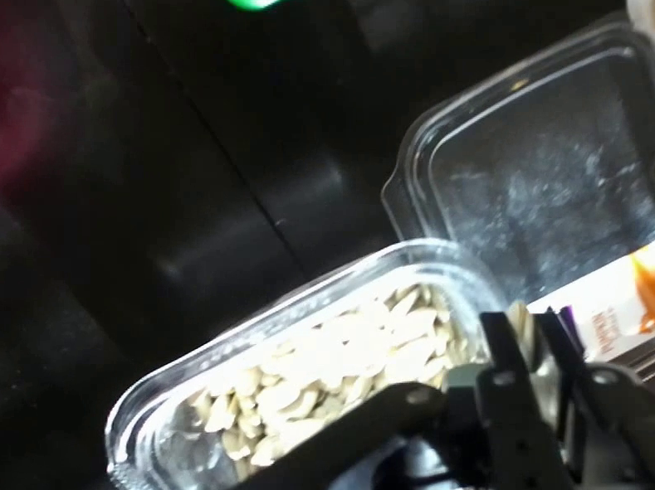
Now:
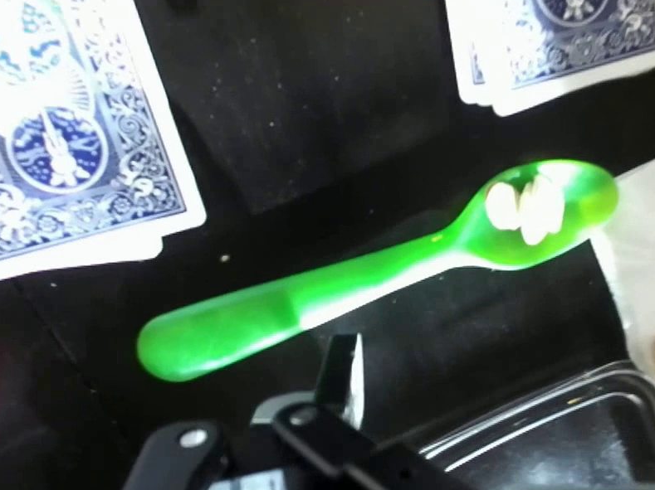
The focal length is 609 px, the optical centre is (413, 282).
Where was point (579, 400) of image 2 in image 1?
[583, 56]
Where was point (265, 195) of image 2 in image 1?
out of view
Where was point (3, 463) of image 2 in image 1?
[78, 110]
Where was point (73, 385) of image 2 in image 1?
[130, 32]
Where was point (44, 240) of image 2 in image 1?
out of view
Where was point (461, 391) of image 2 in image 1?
[475, 46]
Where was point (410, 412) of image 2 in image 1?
[431, 67]
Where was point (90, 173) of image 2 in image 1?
out of view
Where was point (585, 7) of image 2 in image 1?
out of view
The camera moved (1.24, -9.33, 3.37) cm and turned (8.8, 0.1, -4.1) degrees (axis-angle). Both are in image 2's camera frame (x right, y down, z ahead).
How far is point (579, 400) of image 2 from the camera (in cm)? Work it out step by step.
Same point in image 1: (583, 56)
Lens distortion: small
Without the rotation = (583, 56) rotated by (-8.8, -0.1, 4.1) degrees = (587, 169)
Disparity in y = 169 − 400 = -231 px
Pixels from centre = 169 − 282 = -113 px
Depth = (focal length × move down − pixels from centre × move ahead) / disparity = (609 × (-9.33) − (-113) × 3.37) / (-231) = (-5681.97 − (-380.81)) / (-231) = -5301.16 / (-231) = 22.9 cm
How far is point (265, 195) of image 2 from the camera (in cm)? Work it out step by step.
Same point in image 1: out of view, so can't triangulate
Estimated depth ≈ 18.8 cm
